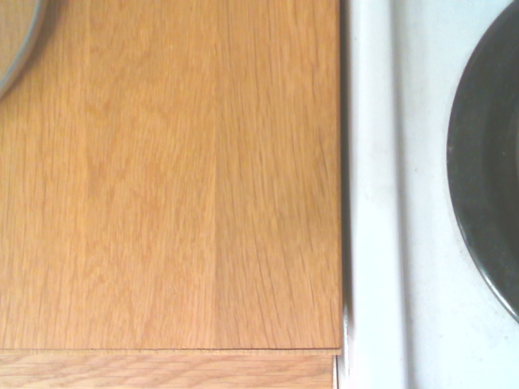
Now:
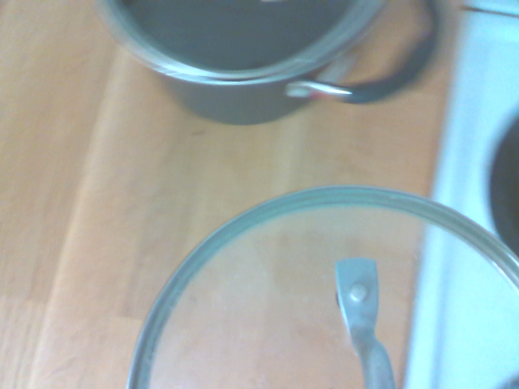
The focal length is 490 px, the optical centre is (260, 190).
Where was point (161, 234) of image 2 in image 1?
out of view
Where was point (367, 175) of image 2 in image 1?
out of view
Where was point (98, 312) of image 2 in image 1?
out of view
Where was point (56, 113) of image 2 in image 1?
out of view
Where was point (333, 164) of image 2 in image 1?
out of view
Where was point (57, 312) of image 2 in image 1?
out of view
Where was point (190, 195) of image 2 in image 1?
out of view
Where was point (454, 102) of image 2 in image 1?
out of view
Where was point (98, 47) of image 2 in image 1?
out of view
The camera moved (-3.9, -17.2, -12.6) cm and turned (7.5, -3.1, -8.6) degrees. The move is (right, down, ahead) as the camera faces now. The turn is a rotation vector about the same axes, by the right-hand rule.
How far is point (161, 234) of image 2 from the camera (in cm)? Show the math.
Same point in image 1: out of view, so can't triangulate
Estimated depth ~ 36.2 cm
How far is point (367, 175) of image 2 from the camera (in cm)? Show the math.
Same point in image 1: out of view, so can't triangulate
Estimated depth ~ 36.5 cm
